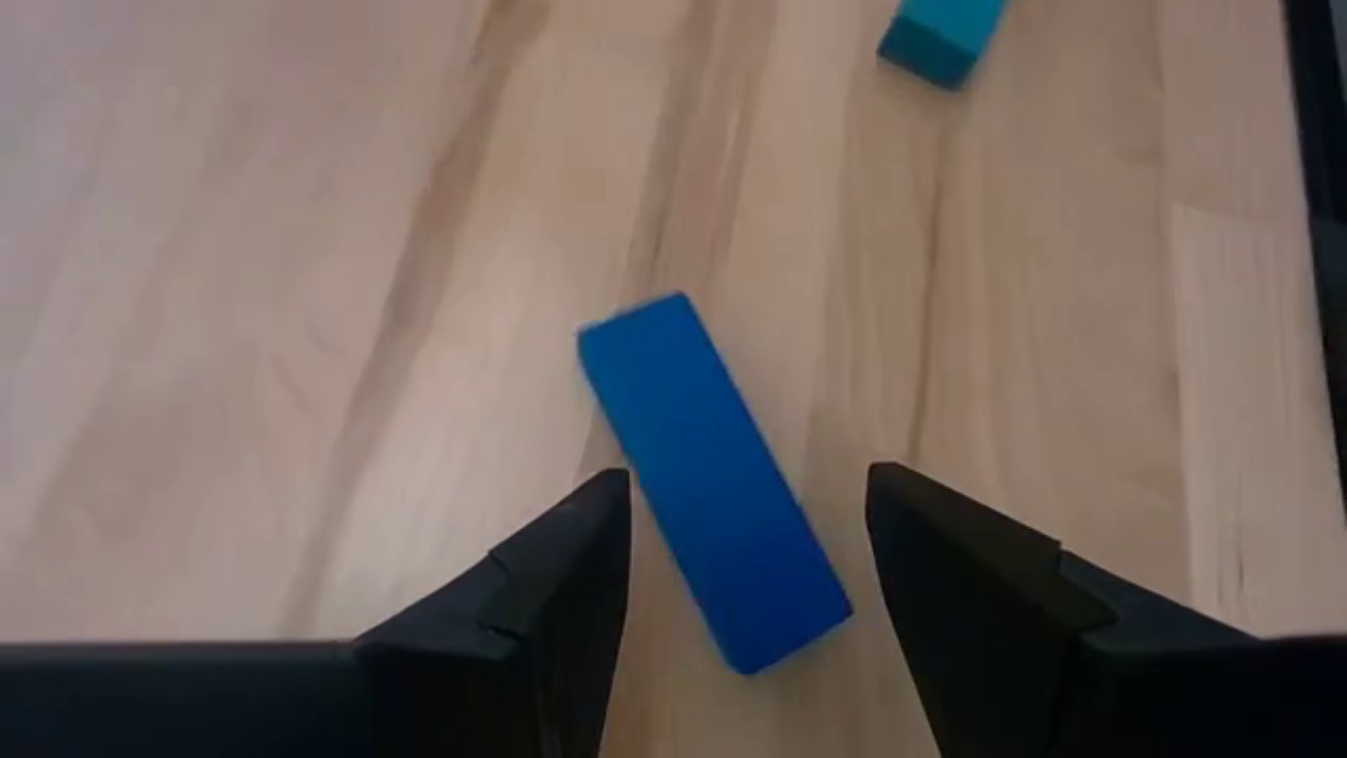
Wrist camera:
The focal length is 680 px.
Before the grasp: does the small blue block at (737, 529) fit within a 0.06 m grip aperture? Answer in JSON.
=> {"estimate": true}
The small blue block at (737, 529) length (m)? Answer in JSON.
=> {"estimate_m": 0.07}
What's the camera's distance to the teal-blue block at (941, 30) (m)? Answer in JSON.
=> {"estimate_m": 0.17}
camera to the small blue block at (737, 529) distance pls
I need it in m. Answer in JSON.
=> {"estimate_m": 0.13}
